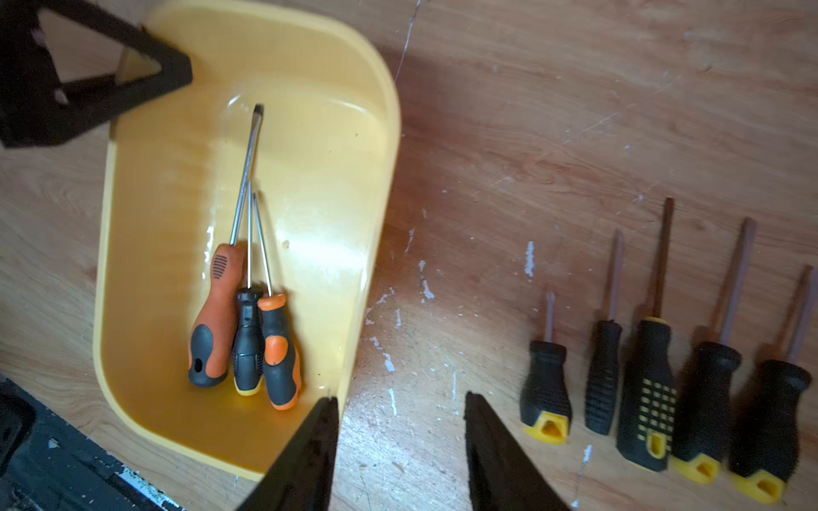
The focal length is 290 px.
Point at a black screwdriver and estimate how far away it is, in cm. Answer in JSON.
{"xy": [603, 371], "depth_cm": 20.8}
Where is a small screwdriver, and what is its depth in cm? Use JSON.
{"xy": [649, 392], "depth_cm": 19.4}
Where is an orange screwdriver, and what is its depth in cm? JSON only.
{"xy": [214, 325], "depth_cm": 21.2}
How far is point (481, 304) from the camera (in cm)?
24.0
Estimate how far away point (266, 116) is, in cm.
21.7
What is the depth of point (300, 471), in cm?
6.5
